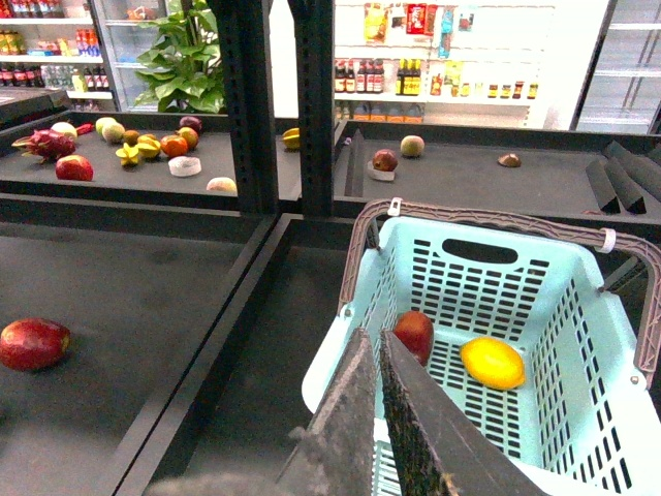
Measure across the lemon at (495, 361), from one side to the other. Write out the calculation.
Real span ≈ 6.8 cm
Edges: (477, 380), (510, 346)
Span in the image = √((510 − 477)² + (380 − 346)²) = 47 px
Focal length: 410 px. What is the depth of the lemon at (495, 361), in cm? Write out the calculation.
Depth = focal length × real span ÷ span in the image = 410 × 6.8 ÷ 47 = 59.3 cm
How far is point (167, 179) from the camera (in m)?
1.276
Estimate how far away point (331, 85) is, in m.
0.804
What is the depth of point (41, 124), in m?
1.572
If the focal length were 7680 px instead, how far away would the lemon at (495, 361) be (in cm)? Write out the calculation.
Depth = focal length × real span ÷ span in the image = 7680 × 6.8 ÷ 47 = 1111.1 cm
